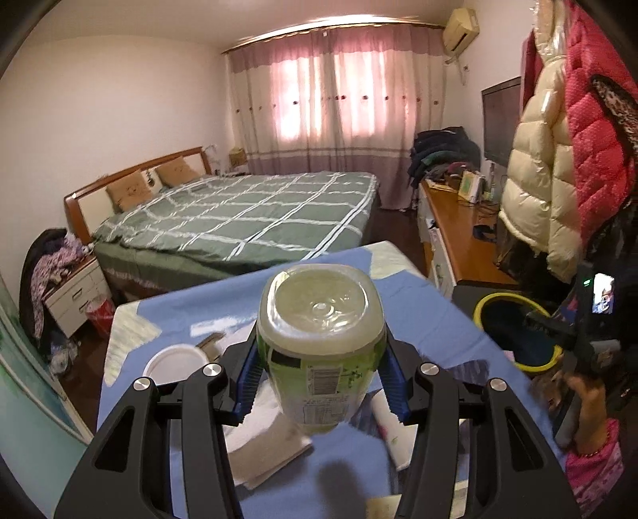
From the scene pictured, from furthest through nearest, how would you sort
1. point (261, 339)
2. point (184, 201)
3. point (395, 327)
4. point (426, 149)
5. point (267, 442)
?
point (426, 149), point (184, 201), point (395, 327), point (267, 442), point (261, 339)

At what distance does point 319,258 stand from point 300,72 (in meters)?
3.173

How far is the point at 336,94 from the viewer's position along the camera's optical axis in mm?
2510

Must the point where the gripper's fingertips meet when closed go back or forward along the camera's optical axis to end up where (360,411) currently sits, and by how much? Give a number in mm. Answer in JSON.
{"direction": "forward", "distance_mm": 114}

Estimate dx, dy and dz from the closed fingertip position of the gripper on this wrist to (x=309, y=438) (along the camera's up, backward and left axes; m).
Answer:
(-0.154, -0.085, 0.007)

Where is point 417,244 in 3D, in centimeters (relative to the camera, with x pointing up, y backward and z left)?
(18.4, -225.1, -98.1)

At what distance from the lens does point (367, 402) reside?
25.4 centimetres

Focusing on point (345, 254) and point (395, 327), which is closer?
point (395, 327)

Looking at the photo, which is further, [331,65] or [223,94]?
[223,94]

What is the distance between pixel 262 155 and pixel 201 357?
3408 mm

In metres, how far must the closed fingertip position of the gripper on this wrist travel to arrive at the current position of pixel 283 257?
0.793

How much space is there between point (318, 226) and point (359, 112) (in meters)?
2.257

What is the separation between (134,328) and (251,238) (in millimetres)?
776

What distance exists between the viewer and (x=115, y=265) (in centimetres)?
129.7

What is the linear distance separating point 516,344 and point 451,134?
98.50 inches

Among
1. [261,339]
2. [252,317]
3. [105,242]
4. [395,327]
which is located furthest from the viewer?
[105,242]

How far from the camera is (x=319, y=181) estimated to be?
80.41 inches

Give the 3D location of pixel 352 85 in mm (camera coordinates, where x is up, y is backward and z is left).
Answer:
(2184, -2422, -443)

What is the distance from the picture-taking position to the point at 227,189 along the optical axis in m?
2.157

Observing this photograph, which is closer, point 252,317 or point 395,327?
point 395,327

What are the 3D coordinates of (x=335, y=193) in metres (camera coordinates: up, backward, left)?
(0.484, -1.661, -0.132)

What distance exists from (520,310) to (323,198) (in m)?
1.344

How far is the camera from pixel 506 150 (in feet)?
3.437

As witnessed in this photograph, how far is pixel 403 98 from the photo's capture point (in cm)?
231.1

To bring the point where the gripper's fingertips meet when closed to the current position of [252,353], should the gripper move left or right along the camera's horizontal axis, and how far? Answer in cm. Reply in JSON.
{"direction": "left", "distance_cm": 2.4}

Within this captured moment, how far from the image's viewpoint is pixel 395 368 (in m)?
0.079

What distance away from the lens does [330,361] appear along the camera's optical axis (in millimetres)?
77
